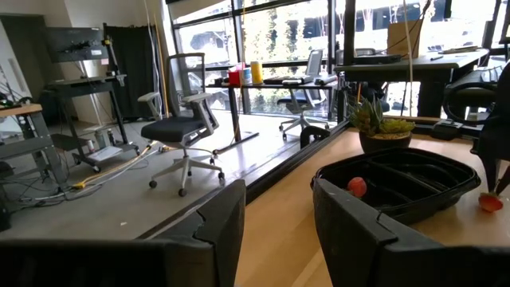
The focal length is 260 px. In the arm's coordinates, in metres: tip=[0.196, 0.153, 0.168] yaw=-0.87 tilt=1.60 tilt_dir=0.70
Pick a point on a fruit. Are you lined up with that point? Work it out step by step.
Fruit: at (490, 202)
Where the gripper would land if lowered straight down: below the picture
Error right in the picture ≈ 0.313 m
Error up in the picture ≈ 0.229 m
Picture right, in the arm's axes = (cos(yaw), sin(yaw)) = (cos(-0.87), sin(-0.87)) = (0.645, -0.764)
Picture up, in the arm's axes = (-sin(yaw), cos(yaw)) = (0.764, 0.645)
Move = error right · picture right + error up · picture up = 0.313 · (0.645, -0.764) + 0.229 · (0.764, 0.645) = (0.377, -0.091) m
Goal = tip + move = (0.196, 0.153) + (0.377, -0.091) = (0.573, 0.062) m
Distance to move = √(0.377² + (-0.091)²) = 0.388 m
Lined up (within 0.02 m)? 0.388 ≥ 0.02, so no
